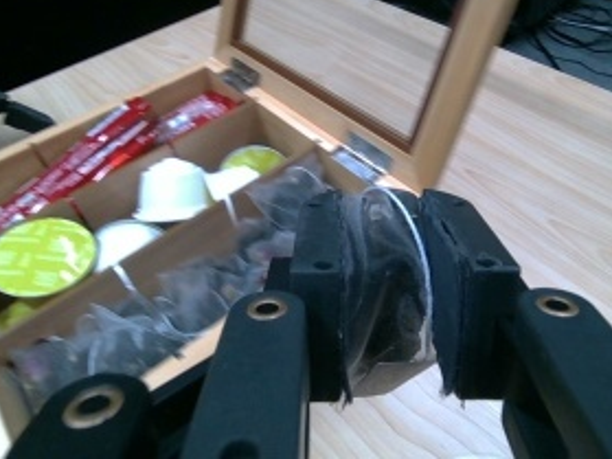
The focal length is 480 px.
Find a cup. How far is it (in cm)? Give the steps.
Location: (172, 185)
Endpoints: (139, 189), (205, 189)
Size in the image = 205 - 139 = 66 px
Real size ≈ 4.0 cm
Distance from the camera = focal length * real size / size in the image = 480 * 4.0 / 66 = 29.1 cm
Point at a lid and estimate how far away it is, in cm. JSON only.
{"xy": [40, 255], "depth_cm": 25.8}
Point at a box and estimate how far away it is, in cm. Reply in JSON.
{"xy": [301, 113], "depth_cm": 32.6}
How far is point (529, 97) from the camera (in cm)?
45.2
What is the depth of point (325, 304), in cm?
7.1
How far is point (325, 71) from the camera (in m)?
0.329
